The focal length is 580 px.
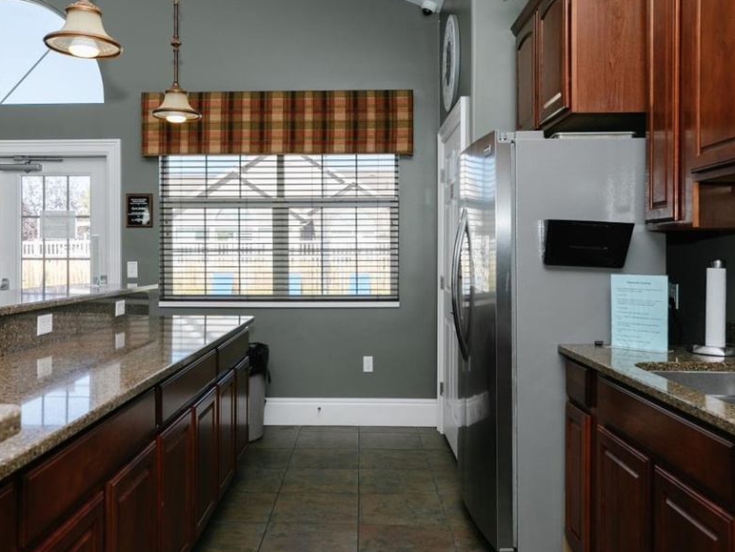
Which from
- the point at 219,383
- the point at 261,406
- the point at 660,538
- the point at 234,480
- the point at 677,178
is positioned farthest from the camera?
the point at 261,406

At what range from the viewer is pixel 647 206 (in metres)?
2.36

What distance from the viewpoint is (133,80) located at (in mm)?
4186

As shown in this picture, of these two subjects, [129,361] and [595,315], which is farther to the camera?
[595,315]

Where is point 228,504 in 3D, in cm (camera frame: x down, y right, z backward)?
(116, -71, -293)

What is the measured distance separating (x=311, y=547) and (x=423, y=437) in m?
1.67

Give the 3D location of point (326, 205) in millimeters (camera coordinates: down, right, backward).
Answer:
(-529, -314, -4317)

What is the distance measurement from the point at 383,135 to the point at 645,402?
293 cm

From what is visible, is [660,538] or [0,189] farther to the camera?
[0,189]

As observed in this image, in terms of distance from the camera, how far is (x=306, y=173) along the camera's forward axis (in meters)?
4.29

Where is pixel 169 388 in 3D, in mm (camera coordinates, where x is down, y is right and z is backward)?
(386, -681, -1963)

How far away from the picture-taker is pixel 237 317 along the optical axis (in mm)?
3376

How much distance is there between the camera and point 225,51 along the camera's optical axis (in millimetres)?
4219

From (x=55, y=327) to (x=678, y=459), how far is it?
2.22 metres

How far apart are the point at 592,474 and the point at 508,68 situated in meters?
2.08

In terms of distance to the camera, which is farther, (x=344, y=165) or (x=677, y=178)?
(x=344, y=165)

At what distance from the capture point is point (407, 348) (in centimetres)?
435

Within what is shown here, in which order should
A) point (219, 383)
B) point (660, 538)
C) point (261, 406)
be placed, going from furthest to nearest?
point (261, 406) > point (219, 383) > point (660, 538)

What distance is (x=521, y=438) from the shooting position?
2396mm

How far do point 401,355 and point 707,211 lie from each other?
2.60 m

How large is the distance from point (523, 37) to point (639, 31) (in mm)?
713

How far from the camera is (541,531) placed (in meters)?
2.40

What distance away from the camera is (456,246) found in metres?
2.80
